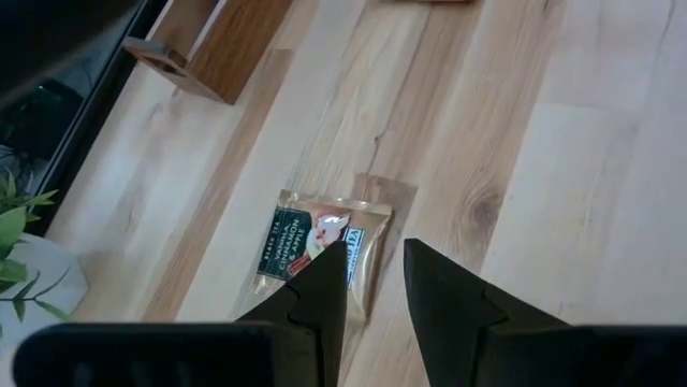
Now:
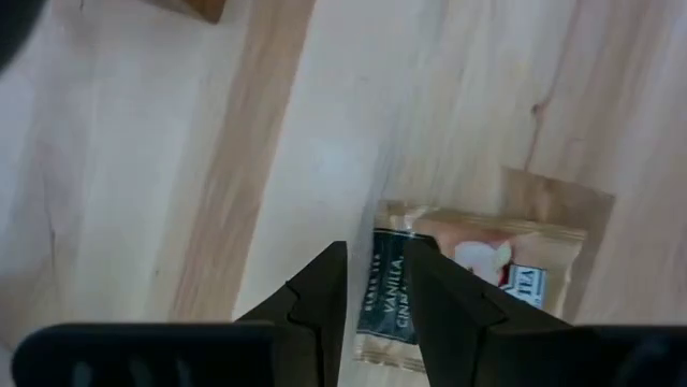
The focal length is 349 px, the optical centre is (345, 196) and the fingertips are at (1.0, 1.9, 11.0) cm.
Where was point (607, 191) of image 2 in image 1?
[412, 185]
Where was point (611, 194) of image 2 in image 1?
[415, 186]
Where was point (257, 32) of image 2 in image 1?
[248, 110]
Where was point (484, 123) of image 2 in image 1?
[349, 147]
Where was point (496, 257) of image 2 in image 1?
[339, 223]
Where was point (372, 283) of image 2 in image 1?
[271, 240]
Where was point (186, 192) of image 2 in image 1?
[196, 192]
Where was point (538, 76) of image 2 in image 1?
[379, 121]
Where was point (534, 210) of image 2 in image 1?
[370, 196]
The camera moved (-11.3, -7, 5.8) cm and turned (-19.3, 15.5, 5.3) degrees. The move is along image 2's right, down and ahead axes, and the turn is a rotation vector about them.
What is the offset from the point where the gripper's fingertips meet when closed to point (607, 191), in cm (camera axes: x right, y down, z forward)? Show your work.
In image 1: (412, 185)
Lens distortion: small
Corrected for the turn = (412, 185) rotated by (19.3, -15.5, -5.3) degrees = (310, 60)
Disparity in x = 310 - 607 = -297 px
Pixels from centre = 310 - 345 = -35 px
Depth = (focal length * move right - pixels from centre * move ahead) / disparity = (349 * (-11.3) - (-35) * 5.8) / (-297) = (-3943.7 - (-203)) / (-297) = -3740.7 / (-297) = 12.6 cm
Right of the camera = (x - centre x) * depth / focal length = (607 - 345) * 12.6 / 349 = 9.5 cm
Down from the camera = (y - centre y) * depth / focal length = (191 - 196) * 12.6 / 349 = -0.2 cm
Offset = (right, down, depth) - fingertips = (9.5, -0.2, 12.6) - (1.0, 1.9, 11.0) = (8.5, -2.1, 1.6) cm
Between the fingers? no
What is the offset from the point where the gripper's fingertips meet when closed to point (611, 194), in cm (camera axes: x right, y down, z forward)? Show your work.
In image 1: (415, 186)
Lens distortion: small
Corrected for the turn = (415, 186) rotated by (19.3, -15.5, -5.3) degrees = (313, 61)
Disparity in x = 313 - 611 = -298 px
Pixels from centre = 313 - 345 = -32 px
Depth = (focal length * move right - pixels from centre * move ahead) / disparity = (349 * (-11.3) - (-32) * 5.8) / (-298) = (-3943.7 - (-185.6)) / (-298) = -3758.1 / (-298) = 12.6 cm
Right of the camera = (x - centre x) * depth / focal length = (611 - 345) * 12.6 / 349 = 9.6 cm
Down from the camera = (y - centre y) * depth / focal length = (194 - 196) * 12.6 / 349 = -0.1 cm
Offset = (right, down, depth) - fingertips = (9.6, -0.1, 12.6) - (1.0, 1.9, 11.0) = (8.6, -2.0, 1.6) cm
Between the fingers? no
